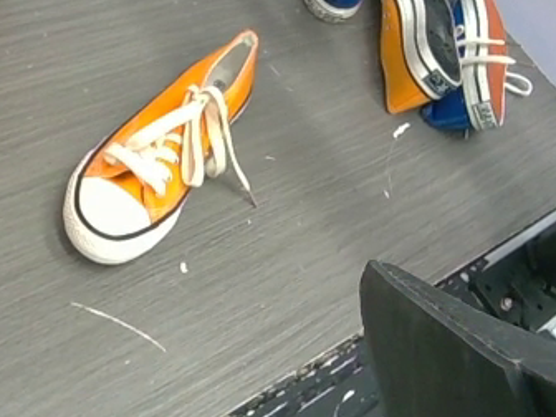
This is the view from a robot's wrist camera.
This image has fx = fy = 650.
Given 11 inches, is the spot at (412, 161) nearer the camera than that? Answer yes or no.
no
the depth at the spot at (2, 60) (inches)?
around 21.5 inches
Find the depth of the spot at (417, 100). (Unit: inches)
around 27.9 inches
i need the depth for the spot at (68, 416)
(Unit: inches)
around 17.1 inches
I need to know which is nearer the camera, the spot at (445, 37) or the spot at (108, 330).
the spot at (108, 330)
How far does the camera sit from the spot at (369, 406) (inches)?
around 21.3 inches
